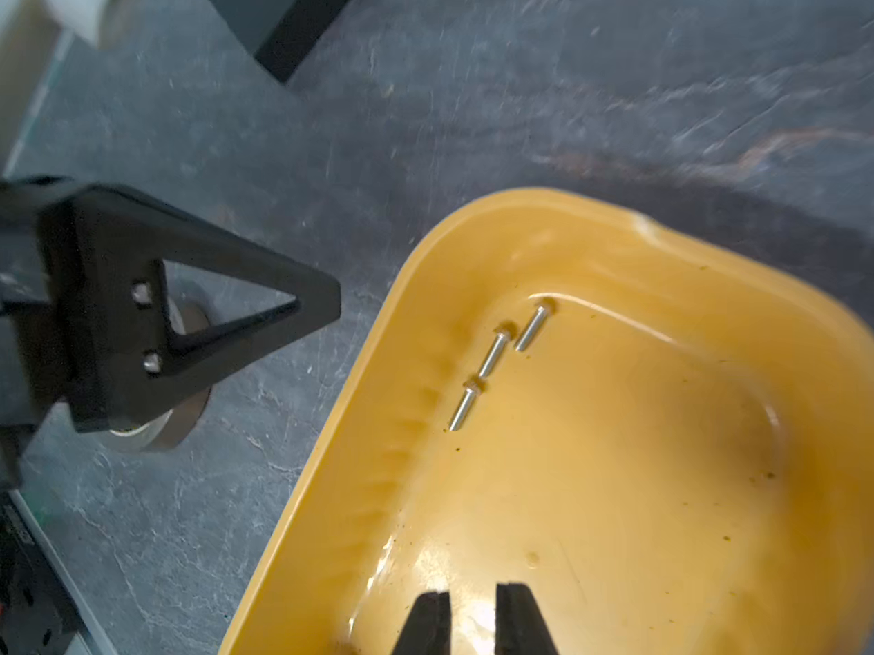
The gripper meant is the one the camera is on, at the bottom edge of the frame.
1. you're the gripper. is the screw at [472, 386] less than 200 mm from your fingertips?
Yes
